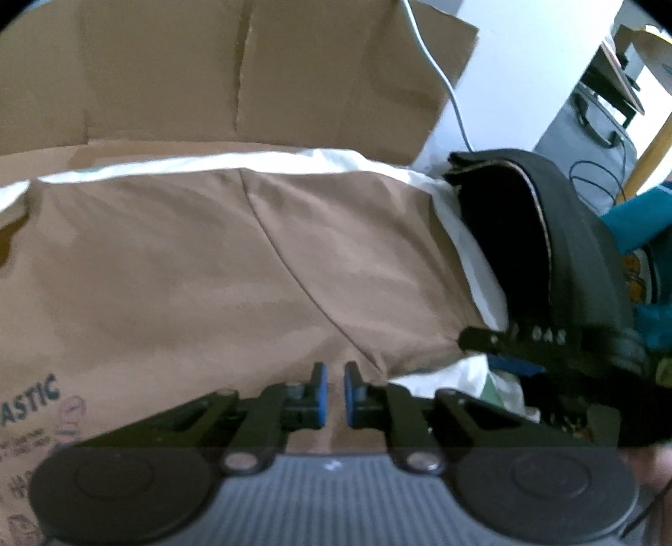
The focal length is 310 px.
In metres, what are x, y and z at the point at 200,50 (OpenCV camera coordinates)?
(-0.137, -0.252, 0.228)

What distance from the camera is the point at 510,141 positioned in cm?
36.2

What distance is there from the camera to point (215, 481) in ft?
0.166

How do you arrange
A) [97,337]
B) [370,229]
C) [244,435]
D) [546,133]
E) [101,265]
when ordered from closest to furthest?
1. [244,435]
2. [97,337]
3. [101,265]
4. [370,229]
5. [546,133]

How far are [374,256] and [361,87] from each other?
0.200 meters

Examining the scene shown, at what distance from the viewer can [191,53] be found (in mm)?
228

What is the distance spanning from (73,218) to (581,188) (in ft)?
2.706

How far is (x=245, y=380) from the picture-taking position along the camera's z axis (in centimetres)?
16.2

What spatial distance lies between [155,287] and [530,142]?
0.514m

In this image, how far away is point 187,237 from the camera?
20.6cm

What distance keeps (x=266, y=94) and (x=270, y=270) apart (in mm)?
216

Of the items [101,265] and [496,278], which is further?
[496,278]

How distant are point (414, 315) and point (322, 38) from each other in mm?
280

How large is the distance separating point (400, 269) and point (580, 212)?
0.203 m

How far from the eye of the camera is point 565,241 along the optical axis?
187mm

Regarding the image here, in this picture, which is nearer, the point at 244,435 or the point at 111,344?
the point at 244,435

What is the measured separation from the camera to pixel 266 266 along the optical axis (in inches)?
8.32

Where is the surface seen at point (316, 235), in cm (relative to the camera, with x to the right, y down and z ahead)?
(-1.2, -4.4, 24.0)

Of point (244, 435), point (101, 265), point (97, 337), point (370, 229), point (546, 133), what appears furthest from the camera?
point (546, 133)

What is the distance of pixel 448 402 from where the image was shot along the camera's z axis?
0.083 m

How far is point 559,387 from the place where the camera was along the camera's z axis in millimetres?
185

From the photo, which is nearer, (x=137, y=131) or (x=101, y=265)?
(x=101, y=265)

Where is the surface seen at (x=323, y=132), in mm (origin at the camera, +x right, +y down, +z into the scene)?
(-10, -188, 332)
